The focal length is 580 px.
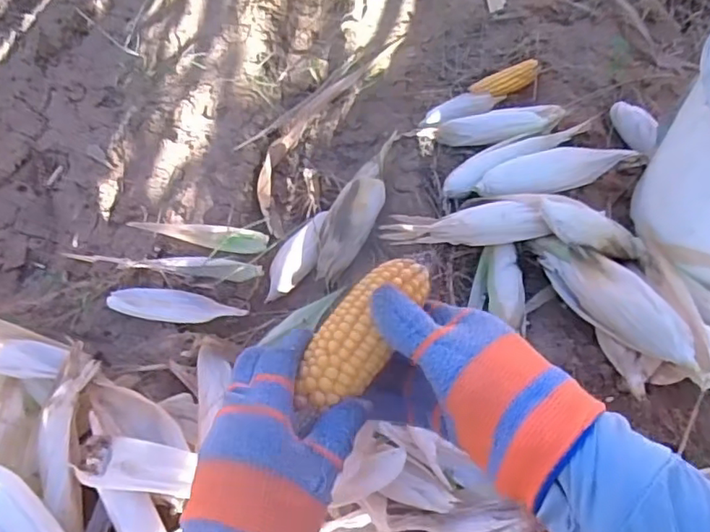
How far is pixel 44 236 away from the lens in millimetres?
988

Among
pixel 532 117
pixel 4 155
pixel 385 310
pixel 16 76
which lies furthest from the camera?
pixel 16 76

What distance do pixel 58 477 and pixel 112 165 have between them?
0.595m

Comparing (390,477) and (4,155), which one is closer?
(390,477)

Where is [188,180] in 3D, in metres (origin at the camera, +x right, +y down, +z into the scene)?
(-0.291, -0.150, 1.013)

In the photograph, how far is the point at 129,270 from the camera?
0.908 m

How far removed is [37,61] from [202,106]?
0.389m

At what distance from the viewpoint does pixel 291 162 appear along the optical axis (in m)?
1.068

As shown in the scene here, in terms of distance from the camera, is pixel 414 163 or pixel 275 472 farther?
pixel 414 163

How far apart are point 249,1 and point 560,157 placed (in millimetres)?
752

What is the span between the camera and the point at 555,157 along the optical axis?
885 millimetres

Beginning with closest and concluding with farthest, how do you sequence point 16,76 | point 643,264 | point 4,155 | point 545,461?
1. point 545,461
2. point 643,264
3. point 4,155
4. point 16,76

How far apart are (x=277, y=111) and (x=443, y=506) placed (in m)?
0.774

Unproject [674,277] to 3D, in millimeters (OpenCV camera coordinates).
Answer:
(412, 14, 749)

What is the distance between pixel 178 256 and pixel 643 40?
3.079 feet

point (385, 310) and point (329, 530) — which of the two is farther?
point (329, 530)

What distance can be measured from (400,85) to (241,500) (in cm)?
94.5

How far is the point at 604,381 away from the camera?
2.435 feet

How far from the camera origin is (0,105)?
1.131 metres

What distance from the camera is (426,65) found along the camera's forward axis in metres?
1.110

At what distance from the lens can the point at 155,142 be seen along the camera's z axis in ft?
3.492

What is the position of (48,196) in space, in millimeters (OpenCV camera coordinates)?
(-545, -124, 1030)

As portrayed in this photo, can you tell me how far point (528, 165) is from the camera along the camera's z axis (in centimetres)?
89.1
